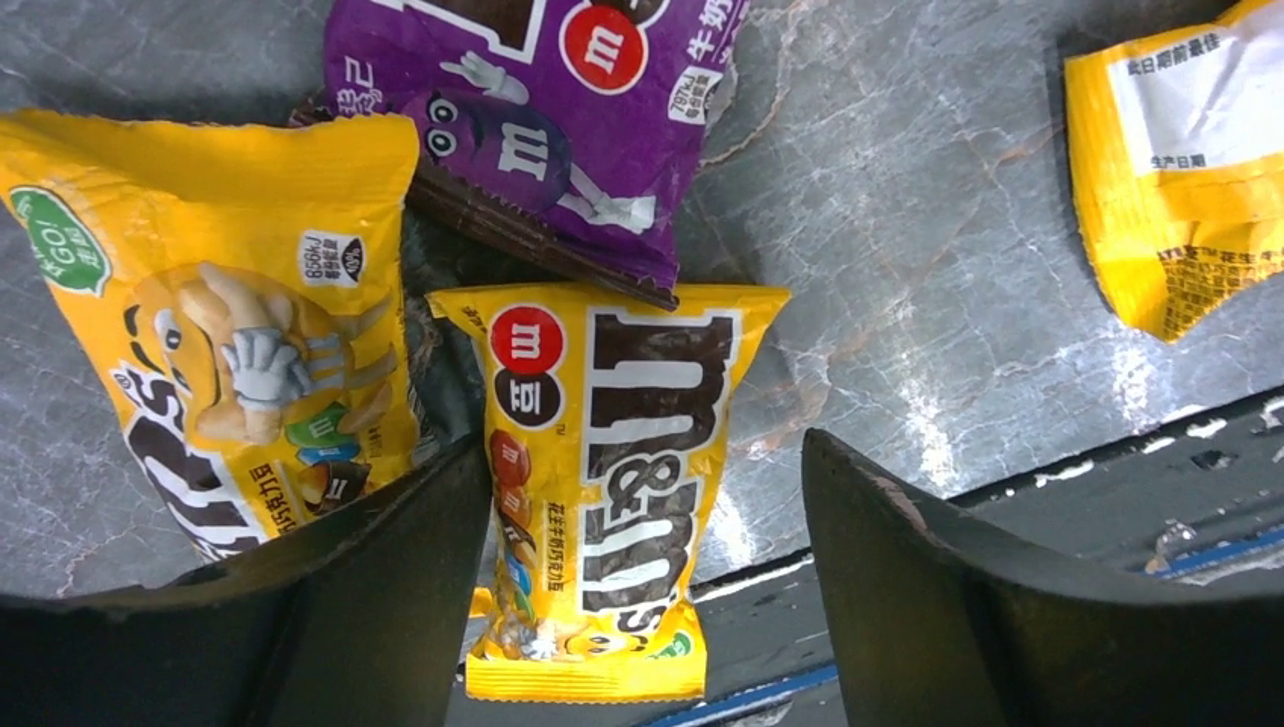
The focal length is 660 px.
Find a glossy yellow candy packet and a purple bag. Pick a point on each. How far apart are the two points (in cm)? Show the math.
Glossy yellow candy packet: pixel (1174, 94), depth ~ 10.3 cm
Purple bag: pixel (550, 90), depth ~ 9.0 cm
Gap in the image plane ~ 9.7 cm
Depth gap = 10.3 - 9.0 = 1.3 cm
Straight-line distance = sqrt(gap in the image plane**2 + depth gap**2) = sqrt(9.7**2 + 1.3**2) = 9.8 cm
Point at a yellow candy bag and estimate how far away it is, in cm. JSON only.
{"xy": [612, 371], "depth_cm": 11.4}
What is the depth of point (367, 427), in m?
0.111
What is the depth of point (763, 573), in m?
0.188
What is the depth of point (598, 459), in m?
0.121
